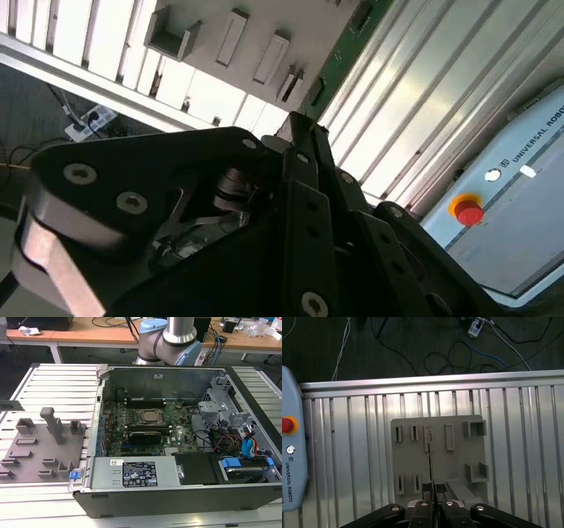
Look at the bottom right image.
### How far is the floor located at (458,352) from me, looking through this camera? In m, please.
1.269

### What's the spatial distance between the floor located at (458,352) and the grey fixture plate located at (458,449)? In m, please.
1.070

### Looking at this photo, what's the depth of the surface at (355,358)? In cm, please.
123.9

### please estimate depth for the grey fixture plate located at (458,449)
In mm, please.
391

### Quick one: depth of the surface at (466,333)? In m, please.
1.277

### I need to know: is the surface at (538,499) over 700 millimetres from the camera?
no

